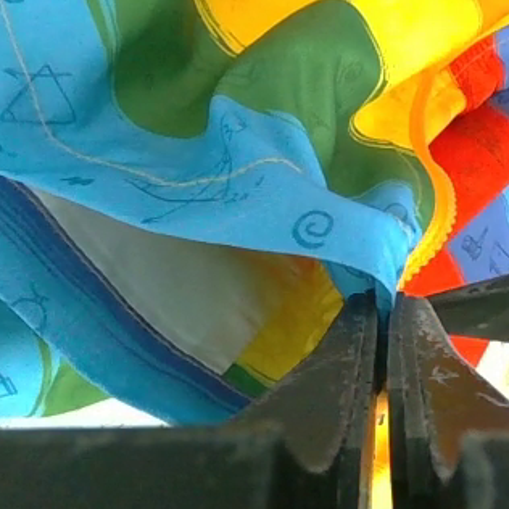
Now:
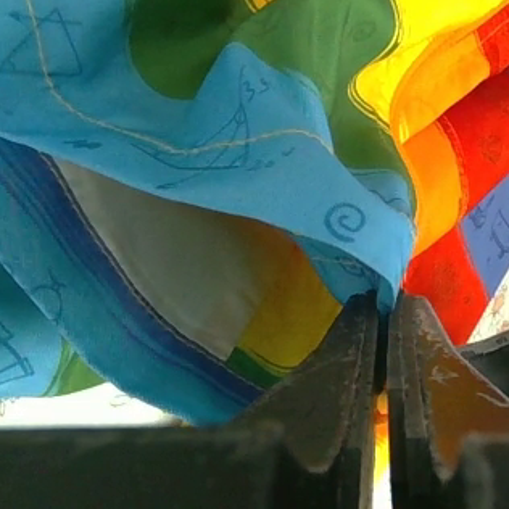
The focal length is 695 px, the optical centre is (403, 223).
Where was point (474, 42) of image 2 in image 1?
[448, 78]
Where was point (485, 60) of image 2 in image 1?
[461, 94]
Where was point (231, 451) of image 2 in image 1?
on the gripper
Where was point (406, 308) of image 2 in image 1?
on the gripper
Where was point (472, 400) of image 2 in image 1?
on the gripper
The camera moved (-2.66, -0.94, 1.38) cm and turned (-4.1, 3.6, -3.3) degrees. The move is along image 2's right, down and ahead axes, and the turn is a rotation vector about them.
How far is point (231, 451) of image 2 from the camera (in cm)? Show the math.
Match in image 1: it moves with the camera, so can't triangulate
Depth ≈ 3.3 cm
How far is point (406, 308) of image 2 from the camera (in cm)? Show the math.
Match in image 1: it moves with the camera, so can't triangulate
Depth ≈ 12.8 cm
